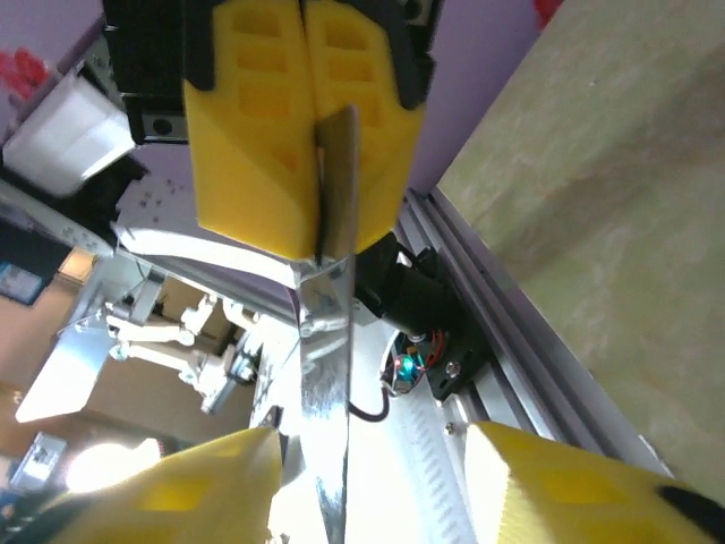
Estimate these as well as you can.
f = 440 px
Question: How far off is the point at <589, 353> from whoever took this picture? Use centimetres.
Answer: 28.4

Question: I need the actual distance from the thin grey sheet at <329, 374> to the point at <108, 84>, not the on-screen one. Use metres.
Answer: 0.237

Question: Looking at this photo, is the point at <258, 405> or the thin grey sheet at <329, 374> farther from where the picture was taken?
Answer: point at <258, 405>

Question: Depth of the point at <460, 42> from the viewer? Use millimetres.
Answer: 633

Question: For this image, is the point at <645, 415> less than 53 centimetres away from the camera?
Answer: Yep.

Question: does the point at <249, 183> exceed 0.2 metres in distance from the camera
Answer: Nope.

